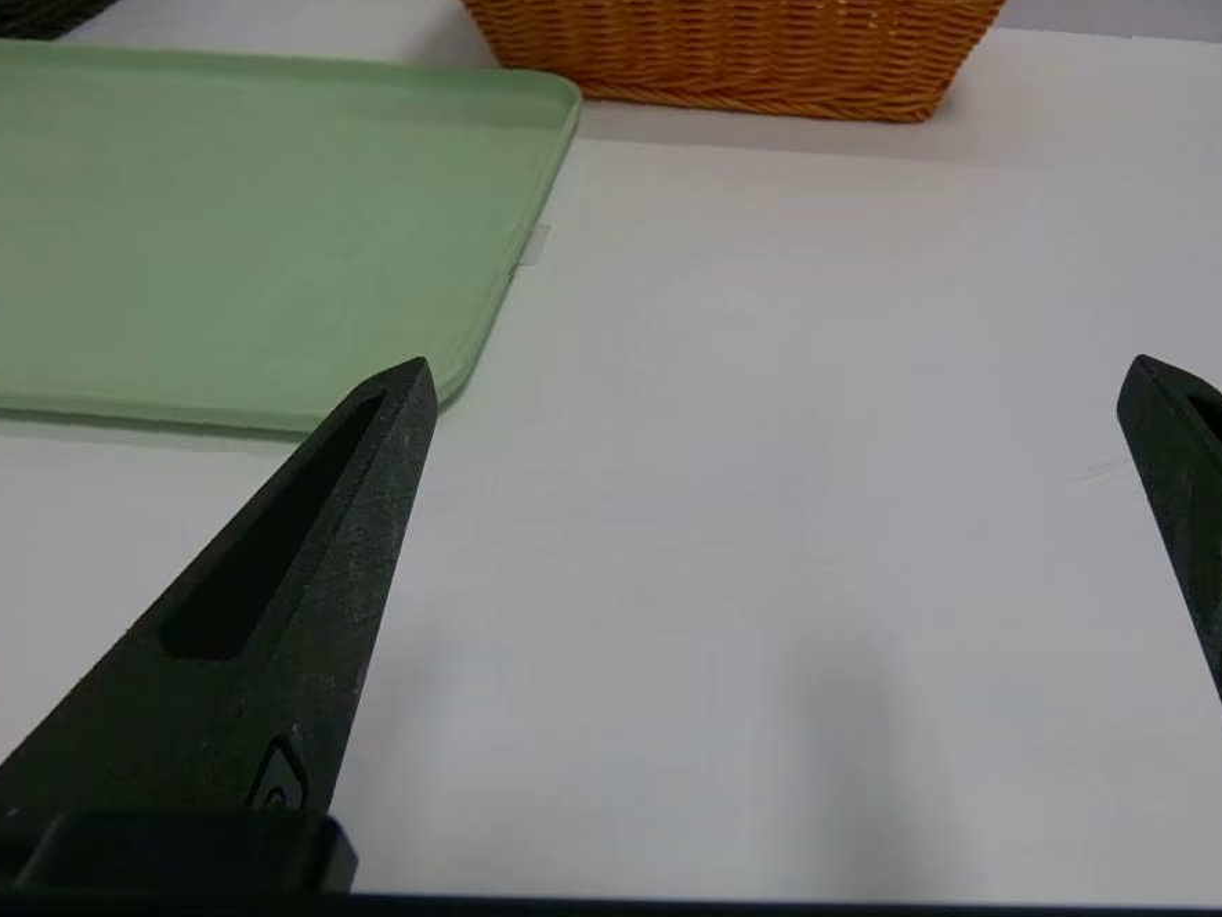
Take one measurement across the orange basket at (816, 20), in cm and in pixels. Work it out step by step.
Physical size ≈ 24.4 cm
Edge pixels: (476, 21), (993, 21)
Size in the image = 993 − 476 = 517 px
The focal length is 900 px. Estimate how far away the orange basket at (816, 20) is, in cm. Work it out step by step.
Depth = focal length × physical size ÷ size in the image = 900 × 24.4 ÷ 517 = 42.5 cm
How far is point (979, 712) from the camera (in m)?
0.208
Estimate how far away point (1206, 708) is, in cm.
21.1
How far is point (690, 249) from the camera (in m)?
0.358
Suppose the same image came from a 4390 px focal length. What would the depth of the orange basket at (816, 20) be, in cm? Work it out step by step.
Depth = focal length × physical size ÷ size in the image = 4390 × 24.4 ÷ 517 = 207.2 cm
